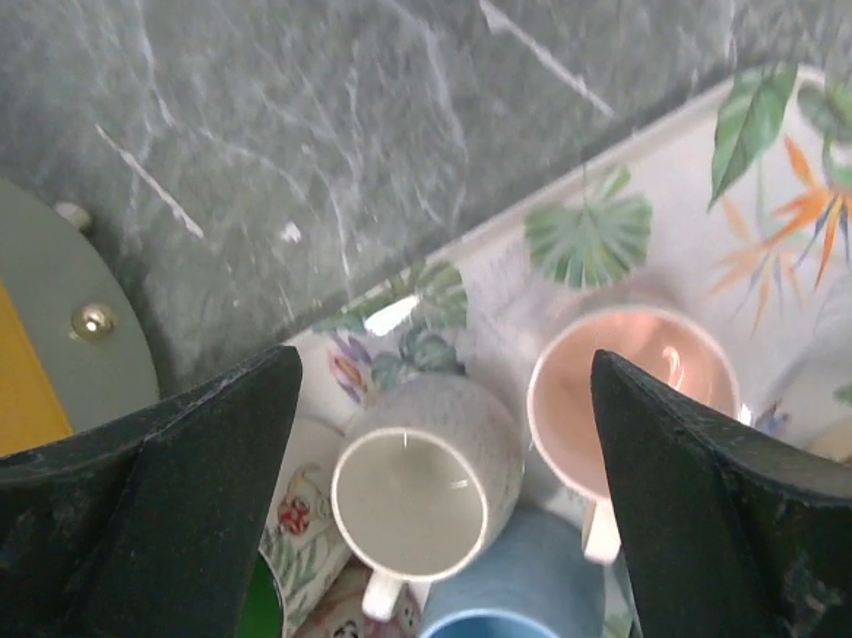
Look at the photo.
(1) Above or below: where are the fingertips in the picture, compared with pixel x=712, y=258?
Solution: below
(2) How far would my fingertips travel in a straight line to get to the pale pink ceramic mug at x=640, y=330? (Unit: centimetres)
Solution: about 19.6 cm
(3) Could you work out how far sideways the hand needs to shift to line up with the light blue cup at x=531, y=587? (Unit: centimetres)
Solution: right by 3.1 cm
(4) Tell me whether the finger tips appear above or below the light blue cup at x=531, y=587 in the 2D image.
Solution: above
